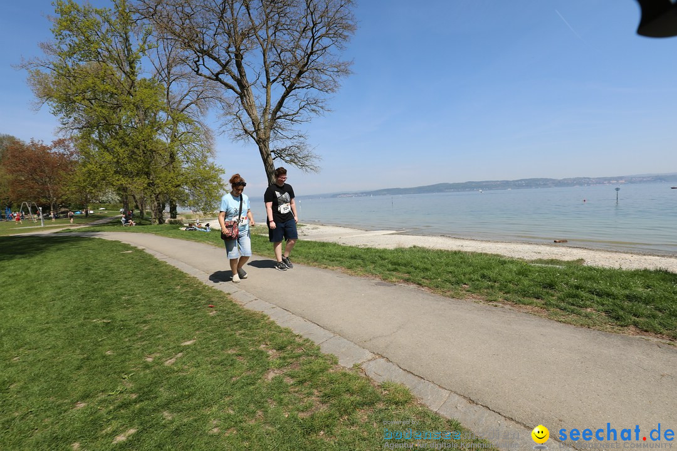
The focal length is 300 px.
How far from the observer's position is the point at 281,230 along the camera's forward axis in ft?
22.0

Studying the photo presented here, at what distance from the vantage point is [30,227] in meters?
26.6

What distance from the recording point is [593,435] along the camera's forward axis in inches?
76.3

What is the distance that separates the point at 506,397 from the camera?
2.30m

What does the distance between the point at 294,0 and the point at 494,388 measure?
16751 mm

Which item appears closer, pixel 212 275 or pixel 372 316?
pixel 372 316

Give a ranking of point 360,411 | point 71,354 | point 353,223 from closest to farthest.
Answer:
point 360,411 < point 71,354 < point 353,223

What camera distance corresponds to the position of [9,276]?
277 inches

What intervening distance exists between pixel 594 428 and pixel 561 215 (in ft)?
114

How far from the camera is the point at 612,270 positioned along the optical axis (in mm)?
5977

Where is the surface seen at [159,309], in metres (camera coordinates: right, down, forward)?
(-2.80, 1.32, 4.68)

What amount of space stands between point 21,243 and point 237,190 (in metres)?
13.7

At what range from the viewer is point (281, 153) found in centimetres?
1556

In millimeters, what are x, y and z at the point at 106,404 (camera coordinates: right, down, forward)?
(-1879, 1453, 2426)

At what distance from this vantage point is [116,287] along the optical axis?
19.8ft

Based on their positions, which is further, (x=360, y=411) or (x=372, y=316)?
(x=372, y=316)

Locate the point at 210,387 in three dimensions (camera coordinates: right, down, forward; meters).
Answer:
(-1.09, 1.39, 2.57)

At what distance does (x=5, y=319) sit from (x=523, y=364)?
22.6 feet

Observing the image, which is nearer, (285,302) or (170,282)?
(285,302)

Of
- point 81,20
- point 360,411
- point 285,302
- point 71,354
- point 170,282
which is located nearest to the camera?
point 360,411

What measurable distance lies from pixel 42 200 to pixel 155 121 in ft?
87.5

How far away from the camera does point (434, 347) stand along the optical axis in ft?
10.2

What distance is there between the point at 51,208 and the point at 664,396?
2047 inches
